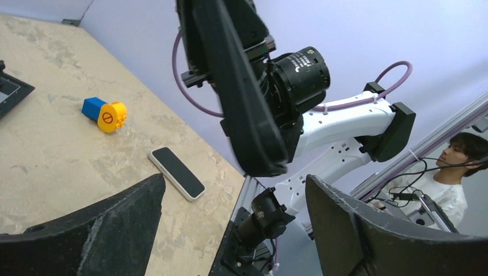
[request] hey which is further back, the small teal block or the phone at (x=168, y=163)
[reply] It would be the phone.
[request] What would a ruler say the phone at (x=168, y=163) is, lengthwise?
[reply] My estimate is 6.0 in.
